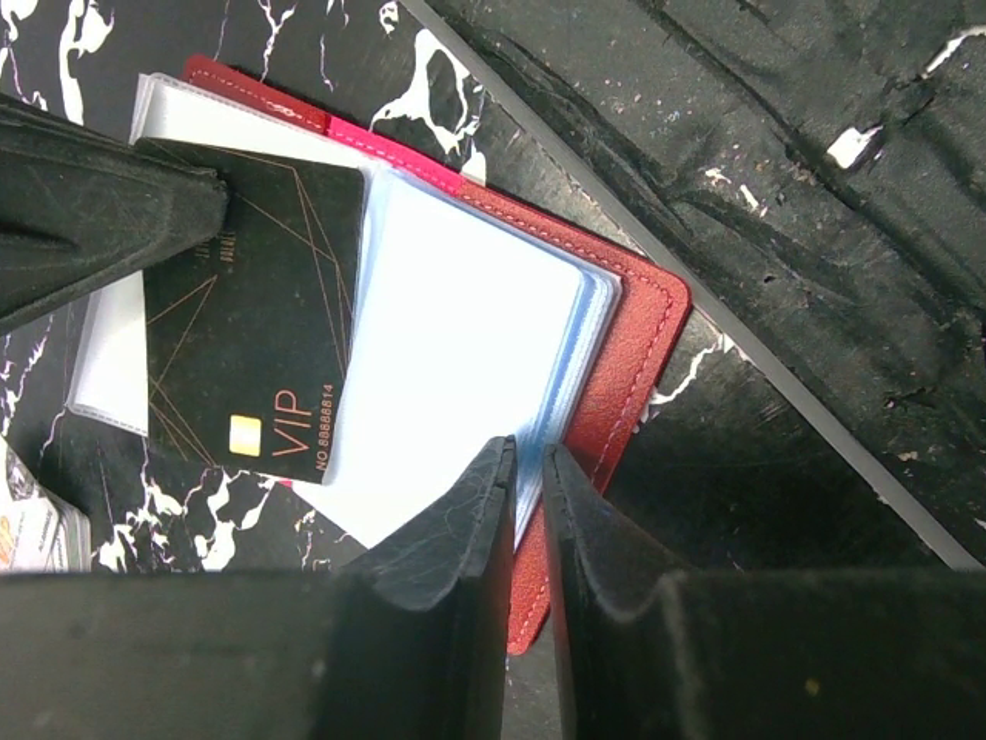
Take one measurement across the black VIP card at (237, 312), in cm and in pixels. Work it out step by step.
Physical size ≈ 8.4 cm
Opposite edges: (223, 464), (252, 155)
Size in the image = √((252 - 223)² + (464 - 155)²) = 310 px
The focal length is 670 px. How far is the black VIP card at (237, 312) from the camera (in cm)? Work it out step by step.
Depth = focal length · physical size / size in the image = 670 · 8.4 / 310 = 18.2 cm
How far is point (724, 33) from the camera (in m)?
0.127
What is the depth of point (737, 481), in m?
0.137
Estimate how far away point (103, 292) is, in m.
0.183
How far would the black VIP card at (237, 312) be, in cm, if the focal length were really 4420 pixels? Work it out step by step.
Depth = focal length · physical size / size in the image = 4420 · 8.4 / 310 = 119.8 cm
